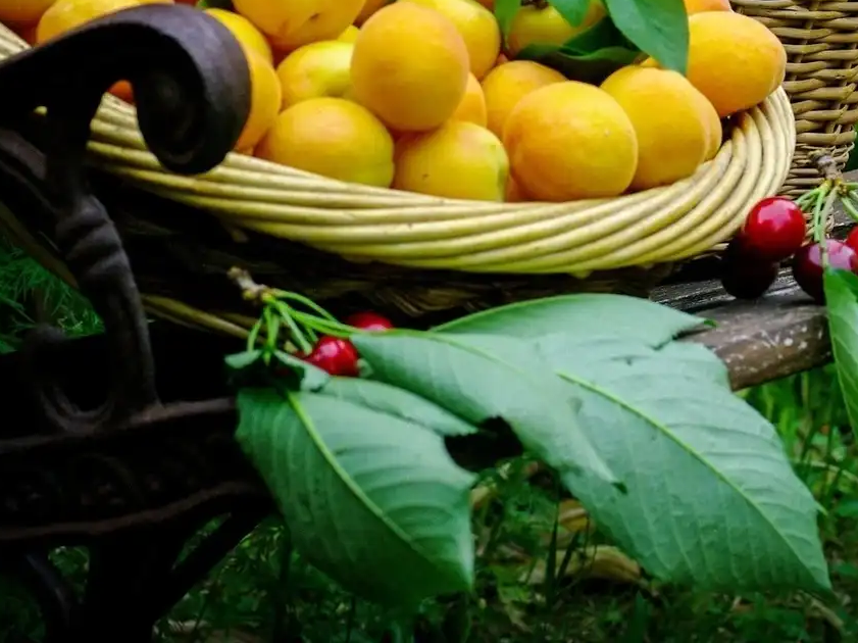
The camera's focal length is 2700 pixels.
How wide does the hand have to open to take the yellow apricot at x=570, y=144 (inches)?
Roughly 1.9 inches.

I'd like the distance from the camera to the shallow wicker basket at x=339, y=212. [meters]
Approximately 0.922 meters.

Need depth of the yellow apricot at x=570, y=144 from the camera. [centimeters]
Close to 97.1 centimeters.

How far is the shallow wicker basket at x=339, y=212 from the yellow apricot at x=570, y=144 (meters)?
It comes to 0.095 meters.

